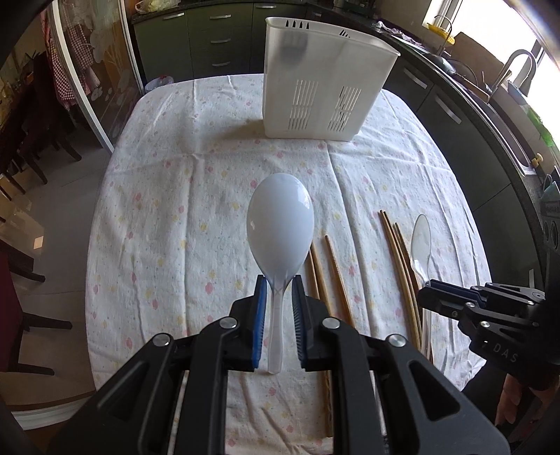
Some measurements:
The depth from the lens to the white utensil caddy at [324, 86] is 19.6 cm.
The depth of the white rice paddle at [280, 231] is 12.8 cm.
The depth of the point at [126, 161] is 23.7 cm.
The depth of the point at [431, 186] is 27.7 cm.
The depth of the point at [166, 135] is 26.2 cm.
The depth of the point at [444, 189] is 28.0 cm.
